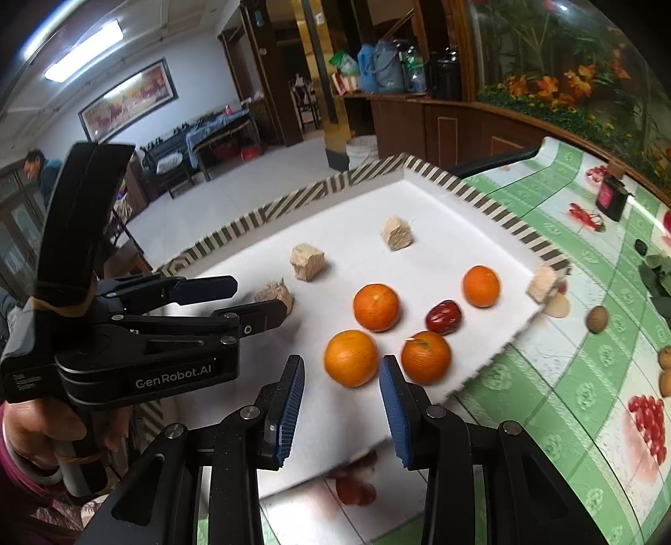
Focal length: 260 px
Assuming grippers parked at each side edge of the image and the closer one picks things up, will the right gripper pick up the dark red date? Answer in JSON.

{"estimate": "yes"}

Laying a cloth over one half of the frame, right or left, which half leaves the dark red date covered? Answer in JSON.

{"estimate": "right"}

